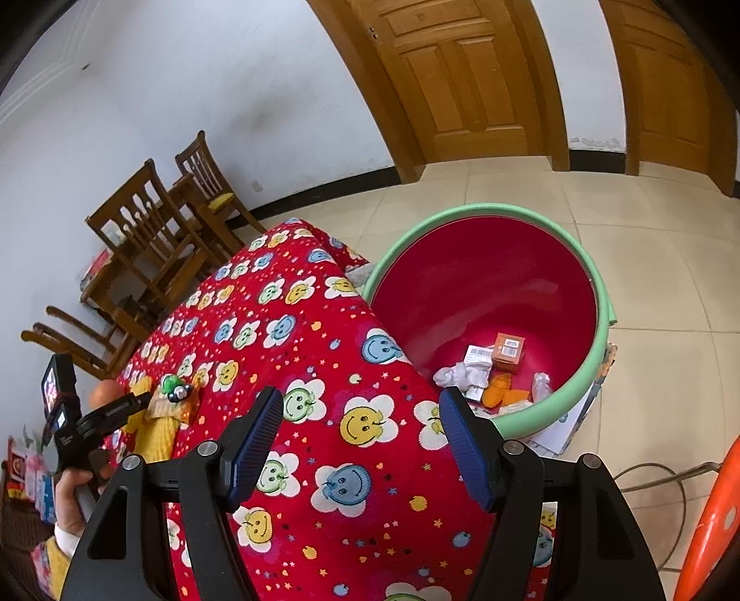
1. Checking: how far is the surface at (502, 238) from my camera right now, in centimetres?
Around 28.8 centimetres
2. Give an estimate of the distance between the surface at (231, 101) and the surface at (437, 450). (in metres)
Around 2.099 metres
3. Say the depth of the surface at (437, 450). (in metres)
Around 0.135 metres
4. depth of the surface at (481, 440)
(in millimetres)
Around 76 millimetres
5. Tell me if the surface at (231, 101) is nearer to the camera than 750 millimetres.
No
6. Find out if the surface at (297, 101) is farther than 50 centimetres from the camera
Yes
